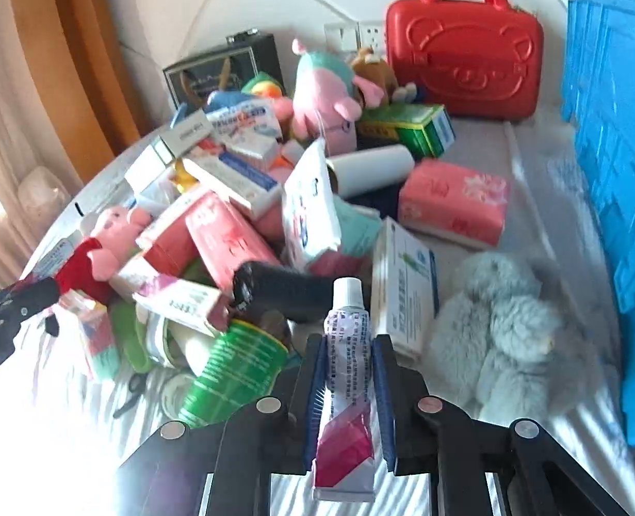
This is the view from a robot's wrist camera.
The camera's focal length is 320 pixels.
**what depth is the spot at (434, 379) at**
21.3 cm

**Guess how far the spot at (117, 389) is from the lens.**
27.9 cm

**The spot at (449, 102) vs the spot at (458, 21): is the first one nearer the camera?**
no

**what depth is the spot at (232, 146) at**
33.3 cm

